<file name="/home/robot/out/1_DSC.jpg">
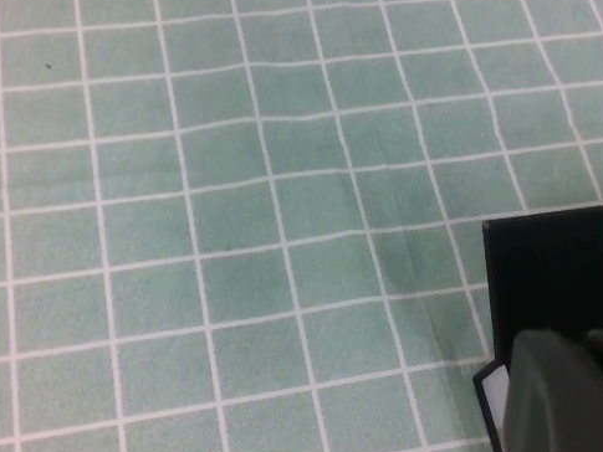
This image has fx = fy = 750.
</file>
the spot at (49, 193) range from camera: 40.8 centimetres
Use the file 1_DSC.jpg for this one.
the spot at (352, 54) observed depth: 46.9 centimetres
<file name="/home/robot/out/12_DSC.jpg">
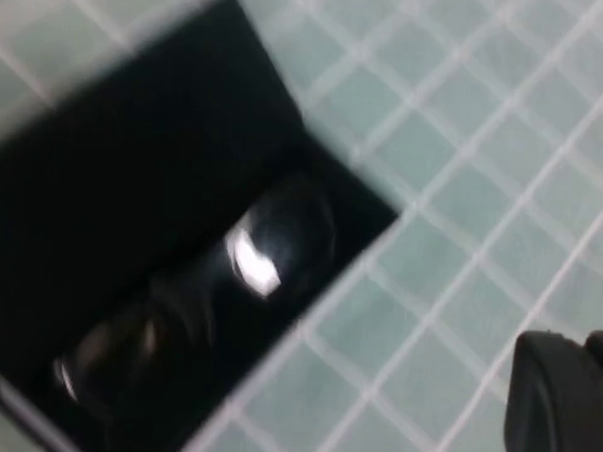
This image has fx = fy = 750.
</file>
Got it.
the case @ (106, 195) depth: 26.3 centimetres
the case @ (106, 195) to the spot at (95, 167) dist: 1.1 centimetres
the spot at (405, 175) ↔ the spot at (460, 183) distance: 3.0 centimetres
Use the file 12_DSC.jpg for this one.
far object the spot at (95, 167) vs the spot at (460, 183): the spot at (460, 183)
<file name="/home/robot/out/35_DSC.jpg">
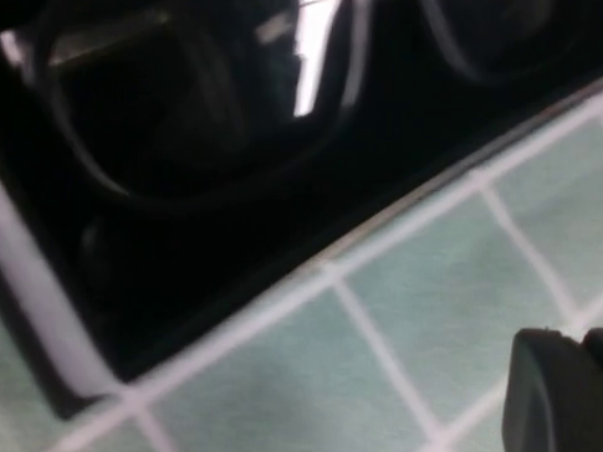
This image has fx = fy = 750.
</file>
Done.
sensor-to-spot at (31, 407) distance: 12.1 centimetres
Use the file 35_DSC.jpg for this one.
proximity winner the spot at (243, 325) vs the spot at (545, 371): the spot at (545, 371)
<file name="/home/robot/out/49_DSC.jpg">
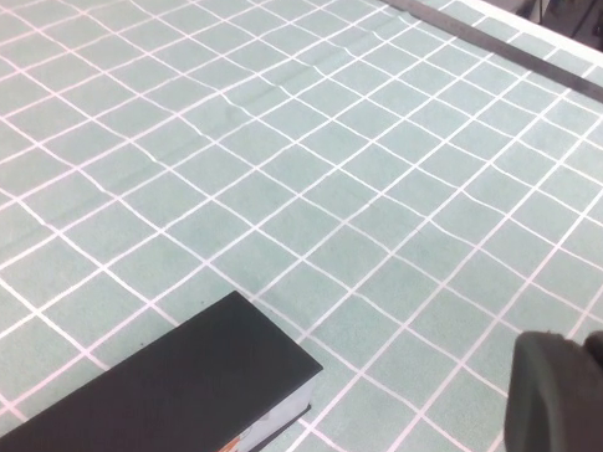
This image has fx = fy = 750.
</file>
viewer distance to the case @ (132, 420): 33.1 centimetres
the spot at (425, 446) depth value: 38.8 centimetres
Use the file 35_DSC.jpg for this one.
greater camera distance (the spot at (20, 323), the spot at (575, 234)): the spot at (575, 234)
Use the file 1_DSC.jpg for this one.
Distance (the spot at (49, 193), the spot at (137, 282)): 7.2 centimetres
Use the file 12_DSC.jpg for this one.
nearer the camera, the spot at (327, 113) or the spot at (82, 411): the spot at (82, 411)
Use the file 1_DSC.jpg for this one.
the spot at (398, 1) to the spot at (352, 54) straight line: 5.4 centimetres
